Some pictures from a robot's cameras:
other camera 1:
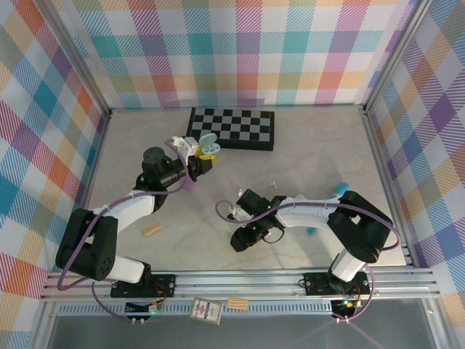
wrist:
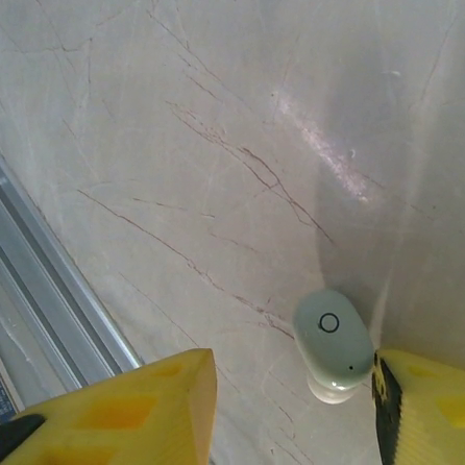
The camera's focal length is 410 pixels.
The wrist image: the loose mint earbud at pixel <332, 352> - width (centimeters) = 1.6
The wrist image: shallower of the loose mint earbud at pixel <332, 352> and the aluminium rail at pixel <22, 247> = loose mint earbud
